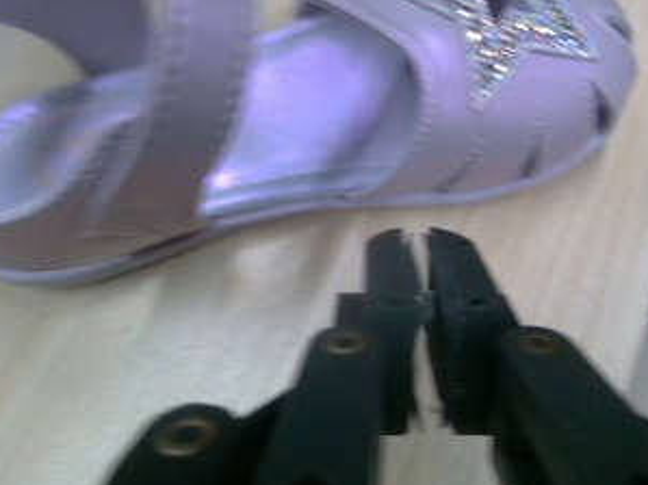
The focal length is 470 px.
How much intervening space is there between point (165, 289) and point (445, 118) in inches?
3.39

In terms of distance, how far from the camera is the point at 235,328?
0.418 ft

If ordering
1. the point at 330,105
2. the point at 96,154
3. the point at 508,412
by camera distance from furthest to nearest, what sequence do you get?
the point at 330,105 → the point at 96,154 → the point at 508,412

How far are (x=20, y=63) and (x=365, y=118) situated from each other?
107 millimetres

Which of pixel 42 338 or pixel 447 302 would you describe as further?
pixel 42 338

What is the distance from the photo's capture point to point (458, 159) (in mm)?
120

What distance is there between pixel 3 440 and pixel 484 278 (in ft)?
0.395

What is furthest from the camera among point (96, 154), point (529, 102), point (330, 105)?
point (330, 105)

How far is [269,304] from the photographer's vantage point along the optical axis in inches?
5.07

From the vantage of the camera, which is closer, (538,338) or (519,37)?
(538,338)

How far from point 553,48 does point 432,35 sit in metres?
0.036

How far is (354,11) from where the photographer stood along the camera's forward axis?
3.91 inches

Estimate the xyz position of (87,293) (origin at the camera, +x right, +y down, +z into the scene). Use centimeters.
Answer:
(-6.3, 1.4, 13.3)

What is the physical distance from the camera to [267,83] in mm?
142

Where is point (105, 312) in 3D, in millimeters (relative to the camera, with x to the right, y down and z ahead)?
(-58, 19, 131)

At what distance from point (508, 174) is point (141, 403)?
11.5cm

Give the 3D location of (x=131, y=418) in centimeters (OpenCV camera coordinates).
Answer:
(-4.7, 4.4, 12.2)

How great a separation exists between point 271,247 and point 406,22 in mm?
68

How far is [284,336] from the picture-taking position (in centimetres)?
12.6

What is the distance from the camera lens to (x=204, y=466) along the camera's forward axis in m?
0.054

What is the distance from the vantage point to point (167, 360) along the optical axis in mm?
126

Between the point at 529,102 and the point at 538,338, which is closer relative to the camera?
the point at 538,338

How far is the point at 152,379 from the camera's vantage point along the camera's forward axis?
0.409 ft
